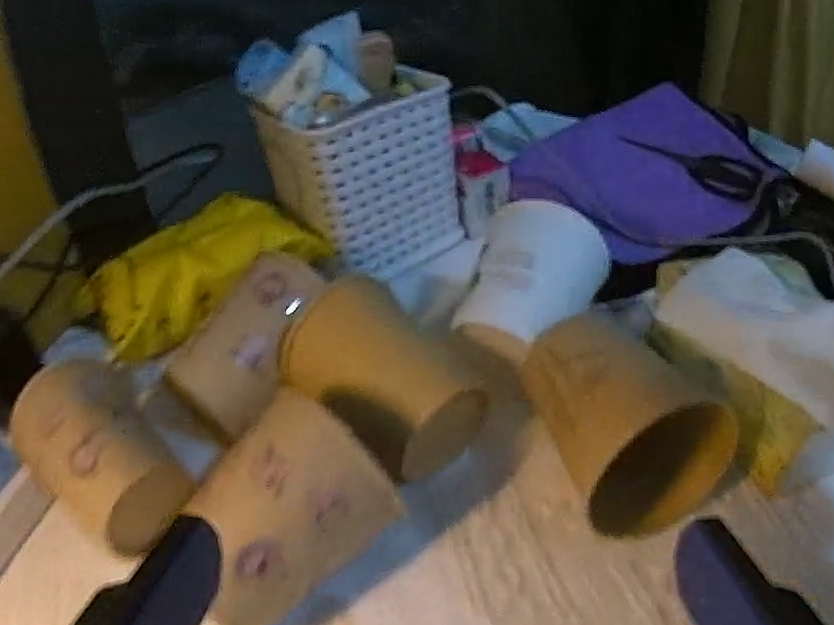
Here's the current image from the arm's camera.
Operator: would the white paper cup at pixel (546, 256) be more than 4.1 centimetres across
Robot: Yes
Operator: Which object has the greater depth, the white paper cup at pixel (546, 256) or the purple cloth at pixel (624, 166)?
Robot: It would be the purple cloth.
